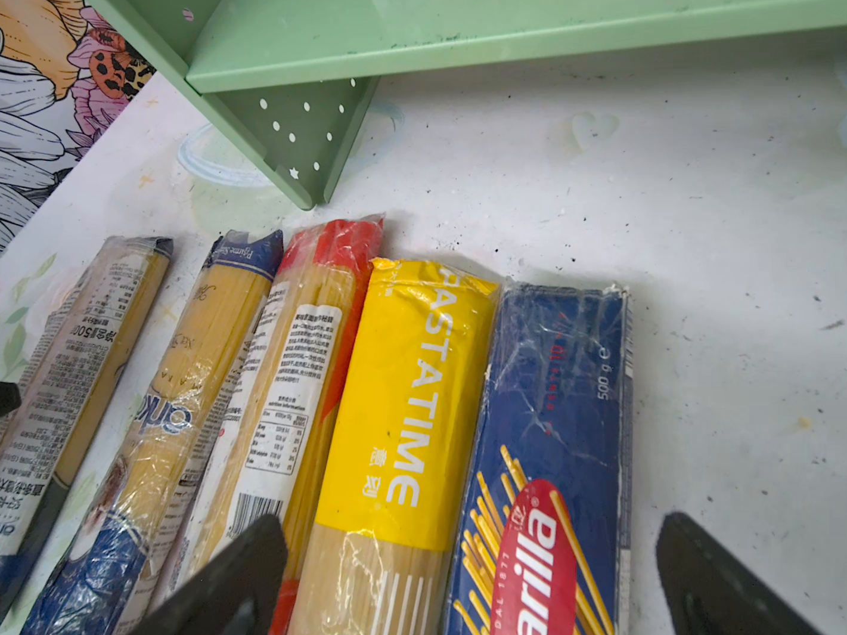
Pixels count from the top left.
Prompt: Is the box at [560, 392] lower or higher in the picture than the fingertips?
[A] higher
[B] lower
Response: A

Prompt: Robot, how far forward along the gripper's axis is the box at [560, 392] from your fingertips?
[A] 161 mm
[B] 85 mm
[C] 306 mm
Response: B

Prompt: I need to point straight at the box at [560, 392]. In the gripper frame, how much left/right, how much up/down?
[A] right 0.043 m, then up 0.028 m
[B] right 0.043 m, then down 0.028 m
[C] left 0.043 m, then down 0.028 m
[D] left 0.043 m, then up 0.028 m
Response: B

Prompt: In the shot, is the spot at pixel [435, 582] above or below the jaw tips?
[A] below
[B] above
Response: A

